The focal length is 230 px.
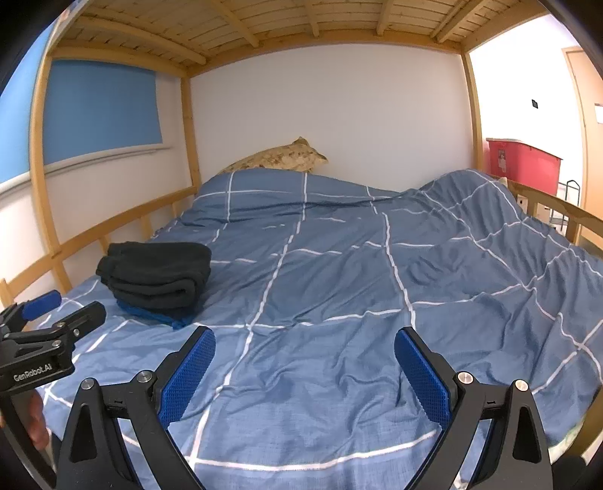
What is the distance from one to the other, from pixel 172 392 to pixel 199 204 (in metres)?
1.06

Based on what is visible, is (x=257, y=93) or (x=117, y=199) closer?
(x=117, y=199)

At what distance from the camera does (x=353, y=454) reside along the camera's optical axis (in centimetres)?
17.4

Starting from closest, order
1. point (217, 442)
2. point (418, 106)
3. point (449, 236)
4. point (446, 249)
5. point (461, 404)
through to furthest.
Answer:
point (461, 404) → point (217, 442) → point (446, 249) → point (449, 236) → point (418, 106)

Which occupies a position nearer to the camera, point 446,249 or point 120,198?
point 446,249

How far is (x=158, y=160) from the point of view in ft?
3.70

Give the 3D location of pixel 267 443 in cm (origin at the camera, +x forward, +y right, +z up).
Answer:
(19.3, -4.1, -20.1)

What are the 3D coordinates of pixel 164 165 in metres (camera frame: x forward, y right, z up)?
(1.188, -0.878, 0.590)

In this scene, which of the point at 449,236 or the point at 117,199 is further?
the point at 117,199

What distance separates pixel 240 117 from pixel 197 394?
57.42 inches

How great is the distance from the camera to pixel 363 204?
1.03 metres

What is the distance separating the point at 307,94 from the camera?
3.646 feet

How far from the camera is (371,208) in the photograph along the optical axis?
998mm

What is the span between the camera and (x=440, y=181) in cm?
104.6

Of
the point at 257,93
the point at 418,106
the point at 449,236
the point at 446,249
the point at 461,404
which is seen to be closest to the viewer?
the point at 461,404

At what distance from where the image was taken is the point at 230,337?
0.39m

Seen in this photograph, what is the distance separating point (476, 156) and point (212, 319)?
1580mm

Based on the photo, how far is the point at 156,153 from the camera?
109.4cm

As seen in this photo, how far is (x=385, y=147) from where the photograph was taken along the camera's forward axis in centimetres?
117.5

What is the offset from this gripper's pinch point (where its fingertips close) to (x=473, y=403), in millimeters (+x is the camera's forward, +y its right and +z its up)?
(-79, 54, -11)

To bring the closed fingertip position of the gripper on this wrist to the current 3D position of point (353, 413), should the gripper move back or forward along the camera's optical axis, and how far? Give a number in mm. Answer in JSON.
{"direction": "forward", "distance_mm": 101}

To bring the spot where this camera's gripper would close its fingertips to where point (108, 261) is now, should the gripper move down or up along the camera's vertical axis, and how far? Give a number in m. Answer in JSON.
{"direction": "up", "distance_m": 0.031}

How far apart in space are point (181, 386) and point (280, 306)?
0.41 metres

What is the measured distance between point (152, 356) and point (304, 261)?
43.2cm

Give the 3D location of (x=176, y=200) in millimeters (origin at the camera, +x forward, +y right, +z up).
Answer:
(1203, -761, 347)

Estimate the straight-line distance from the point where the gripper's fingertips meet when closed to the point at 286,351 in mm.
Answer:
253

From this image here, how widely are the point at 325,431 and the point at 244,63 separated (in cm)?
170.2
